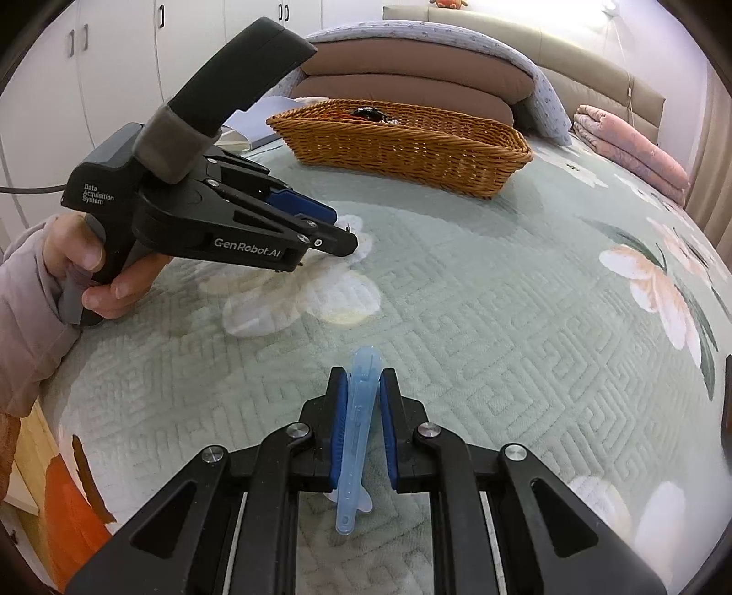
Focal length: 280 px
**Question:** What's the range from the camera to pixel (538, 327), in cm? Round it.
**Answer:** 14 cm

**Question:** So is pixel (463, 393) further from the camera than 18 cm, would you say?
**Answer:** No

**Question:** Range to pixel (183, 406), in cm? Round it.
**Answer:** 11 cm

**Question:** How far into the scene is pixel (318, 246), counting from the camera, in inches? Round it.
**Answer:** 6 in

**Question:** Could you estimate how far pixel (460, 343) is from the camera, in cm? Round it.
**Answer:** 14 cm

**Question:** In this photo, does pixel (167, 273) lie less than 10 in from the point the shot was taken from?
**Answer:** Yes

